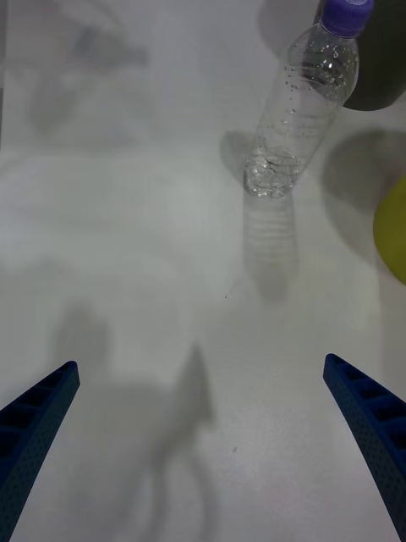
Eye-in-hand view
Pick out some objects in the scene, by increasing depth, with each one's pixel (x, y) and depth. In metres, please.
clear plastic bottle: [318, 73], 0.253 m
dark gray cylinder: [381, 80], 0.421 m

